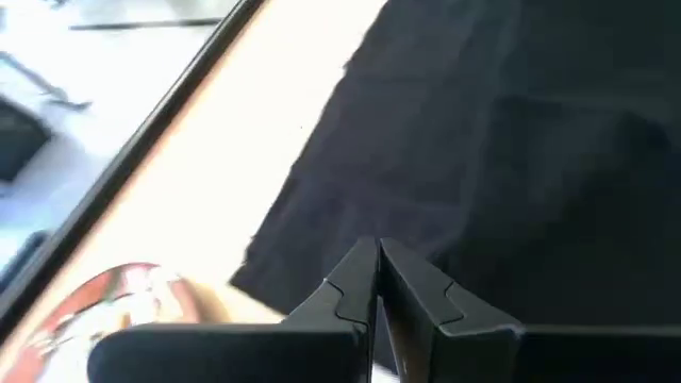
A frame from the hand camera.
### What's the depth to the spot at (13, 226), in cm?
Looks like 212.7 cm.

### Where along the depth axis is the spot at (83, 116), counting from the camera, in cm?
Somewhere near 252.0 cm.

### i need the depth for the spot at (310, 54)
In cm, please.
It's roughly 41.0 cm from the lens.

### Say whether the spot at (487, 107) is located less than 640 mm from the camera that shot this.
yes

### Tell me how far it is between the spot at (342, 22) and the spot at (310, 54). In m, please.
Approximately 0.058 m.

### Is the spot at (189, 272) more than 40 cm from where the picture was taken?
no

